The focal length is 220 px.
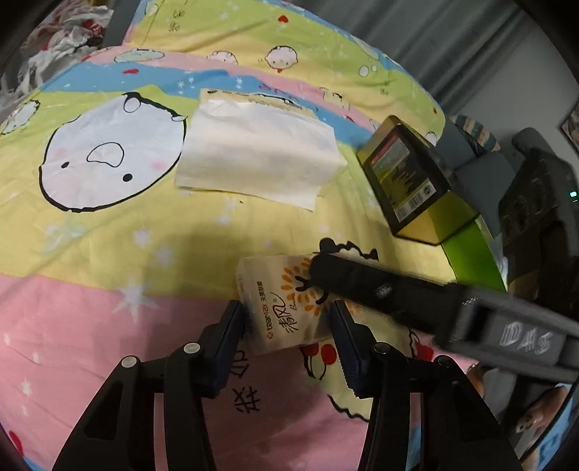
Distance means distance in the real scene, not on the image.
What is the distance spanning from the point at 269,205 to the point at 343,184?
0.106m

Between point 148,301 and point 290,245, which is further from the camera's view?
point 290,245

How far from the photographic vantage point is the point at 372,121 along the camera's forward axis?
45.3 cm

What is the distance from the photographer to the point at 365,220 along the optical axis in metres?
0.222

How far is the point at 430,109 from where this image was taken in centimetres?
51.1

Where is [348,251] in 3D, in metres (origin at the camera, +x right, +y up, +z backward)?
(0.053, -0.003, -0.187)

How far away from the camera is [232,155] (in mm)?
131

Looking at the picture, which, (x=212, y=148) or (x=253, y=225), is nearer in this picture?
(x=212, y=148)

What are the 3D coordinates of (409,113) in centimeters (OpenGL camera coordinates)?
(37.1, 40.7, -51.1)

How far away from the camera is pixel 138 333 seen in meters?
0.092

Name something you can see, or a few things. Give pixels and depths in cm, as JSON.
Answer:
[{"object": "green strip", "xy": [470, 250], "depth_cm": 24.8}, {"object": "larger white tissue pack", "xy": [253, 152], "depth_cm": 13.6}, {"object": "small tissue pack", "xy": [282, 308], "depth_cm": 11.0}, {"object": "cartoon bedspread", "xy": [109, 254], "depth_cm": 10.2}]

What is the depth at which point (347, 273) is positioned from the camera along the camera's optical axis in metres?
0.091

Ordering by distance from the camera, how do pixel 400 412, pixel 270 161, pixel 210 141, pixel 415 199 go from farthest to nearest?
pixel 415 199
pixel 270 161
pixel 210 141
pixel 400 412

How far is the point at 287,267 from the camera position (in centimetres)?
12.2

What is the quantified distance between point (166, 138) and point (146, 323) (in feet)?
0.527

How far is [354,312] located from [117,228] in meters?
0.175

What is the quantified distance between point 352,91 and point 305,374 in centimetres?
61.1

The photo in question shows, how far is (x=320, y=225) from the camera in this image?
190 millimetres
